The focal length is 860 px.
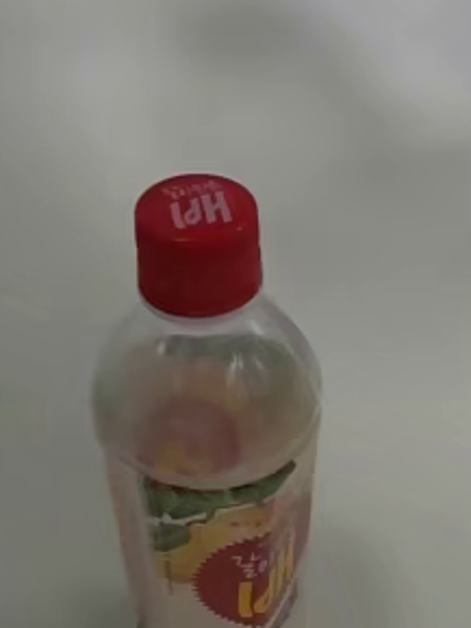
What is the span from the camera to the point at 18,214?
0.57 metres

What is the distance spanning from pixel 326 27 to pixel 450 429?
0.48 meters

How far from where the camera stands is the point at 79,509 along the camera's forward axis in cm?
39.3

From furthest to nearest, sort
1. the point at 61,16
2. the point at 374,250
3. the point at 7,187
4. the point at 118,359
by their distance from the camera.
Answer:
the point at 61,16 > the point at 7,187 > the point at 374,250 > the point at 118,359

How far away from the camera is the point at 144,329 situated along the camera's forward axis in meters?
0.23

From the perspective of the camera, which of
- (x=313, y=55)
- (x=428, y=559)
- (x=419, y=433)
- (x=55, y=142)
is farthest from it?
(x=313, y=55)

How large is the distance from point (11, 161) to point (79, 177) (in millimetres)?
52

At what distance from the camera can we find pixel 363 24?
0.80m

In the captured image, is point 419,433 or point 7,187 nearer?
point 419,433

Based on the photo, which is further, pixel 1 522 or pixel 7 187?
pixel 7 187

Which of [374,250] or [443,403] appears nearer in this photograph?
[443,403]

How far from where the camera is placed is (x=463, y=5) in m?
0.83

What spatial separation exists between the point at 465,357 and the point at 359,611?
176 mm

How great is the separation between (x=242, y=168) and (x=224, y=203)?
1.366 ft

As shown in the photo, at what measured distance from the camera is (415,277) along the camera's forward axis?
527 mm

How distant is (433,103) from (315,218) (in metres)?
0.19

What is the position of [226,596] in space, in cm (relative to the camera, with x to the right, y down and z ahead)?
(-0.3, 9.3, 27.4)

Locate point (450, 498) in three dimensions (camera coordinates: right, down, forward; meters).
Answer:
(0.103, 0.089, 0.400)

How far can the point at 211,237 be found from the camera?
201 millimetres

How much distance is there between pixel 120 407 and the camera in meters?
0.23

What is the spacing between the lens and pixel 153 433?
22.7cm

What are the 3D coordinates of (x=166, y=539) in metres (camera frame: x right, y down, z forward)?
(-0.021, 0.068, 0.252)

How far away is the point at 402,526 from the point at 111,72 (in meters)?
0.48
